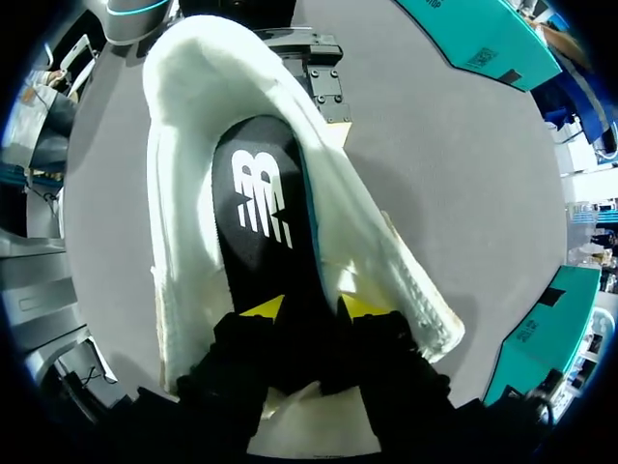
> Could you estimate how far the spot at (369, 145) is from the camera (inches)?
6.1 in
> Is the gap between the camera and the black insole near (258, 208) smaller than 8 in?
Yes
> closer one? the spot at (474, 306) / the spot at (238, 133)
The spot at (238, 133)
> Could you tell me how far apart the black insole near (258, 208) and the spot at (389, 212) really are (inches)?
4.0 in
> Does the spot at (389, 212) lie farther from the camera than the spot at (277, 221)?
Yes
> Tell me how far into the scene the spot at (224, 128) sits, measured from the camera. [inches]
4.1 in
